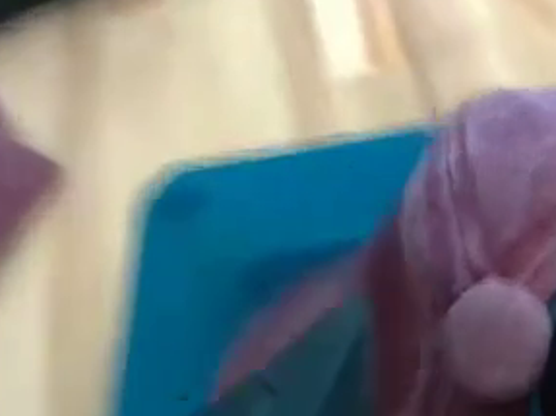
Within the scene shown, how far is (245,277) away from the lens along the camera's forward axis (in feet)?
0.943

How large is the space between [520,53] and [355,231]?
121mm

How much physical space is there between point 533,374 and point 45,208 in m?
0.343

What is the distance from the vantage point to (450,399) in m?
0.090

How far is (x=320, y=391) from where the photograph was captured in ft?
0.230

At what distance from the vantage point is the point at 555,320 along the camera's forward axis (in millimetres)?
86

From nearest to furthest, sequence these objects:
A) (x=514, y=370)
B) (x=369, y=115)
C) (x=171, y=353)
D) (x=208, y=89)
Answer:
(x=514, y=370)
(x=171, y=353)
(x=369, y=115)
(x=208, y=89)

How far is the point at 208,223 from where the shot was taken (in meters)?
0.269

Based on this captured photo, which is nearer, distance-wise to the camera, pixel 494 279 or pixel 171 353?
pixel 494 279

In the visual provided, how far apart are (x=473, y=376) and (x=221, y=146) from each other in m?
0.277

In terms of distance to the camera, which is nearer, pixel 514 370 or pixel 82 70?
pixel 514 370

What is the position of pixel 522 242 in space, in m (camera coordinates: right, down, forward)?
(0.037, 0.005, 0.091)

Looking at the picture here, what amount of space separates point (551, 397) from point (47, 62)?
0.420m

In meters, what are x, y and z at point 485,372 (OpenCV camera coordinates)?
(0.029, 0.023, 0.083)

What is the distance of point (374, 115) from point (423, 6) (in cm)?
6.9

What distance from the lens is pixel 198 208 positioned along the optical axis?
264mm

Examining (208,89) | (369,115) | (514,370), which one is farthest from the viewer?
(208,89)

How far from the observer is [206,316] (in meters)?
0.272

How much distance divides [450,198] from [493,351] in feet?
0.091

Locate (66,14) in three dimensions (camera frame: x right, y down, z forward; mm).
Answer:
(-137, -129, 458)

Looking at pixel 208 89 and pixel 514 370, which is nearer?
pixel 514 370

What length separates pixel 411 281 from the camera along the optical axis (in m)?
0.103

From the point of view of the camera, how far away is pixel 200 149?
35.5 centimetres
